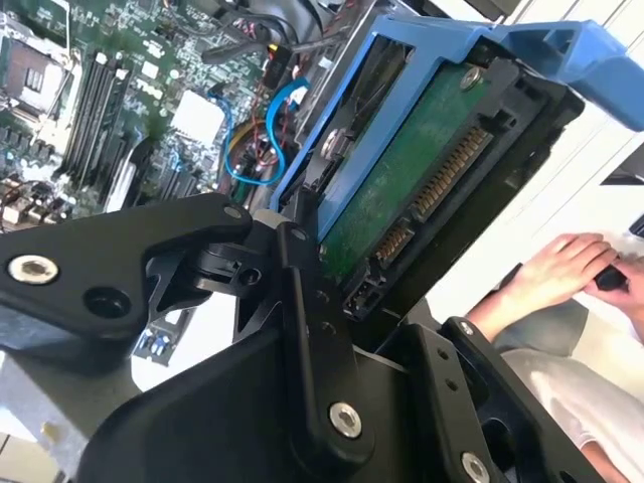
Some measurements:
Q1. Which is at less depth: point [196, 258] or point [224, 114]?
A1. Point [196, 258], it seems.

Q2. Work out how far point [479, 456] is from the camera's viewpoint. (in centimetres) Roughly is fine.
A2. Looks like 7 centimetres.

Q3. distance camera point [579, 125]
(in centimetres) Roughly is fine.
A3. Point [579, 125] sits about 44 centimetres away.

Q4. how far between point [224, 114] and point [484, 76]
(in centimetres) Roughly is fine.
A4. About 36 centimetres, straight-line.

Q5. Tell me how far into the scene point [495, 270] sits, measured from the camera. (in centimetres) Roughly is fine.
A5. Close to 55 centimetres.

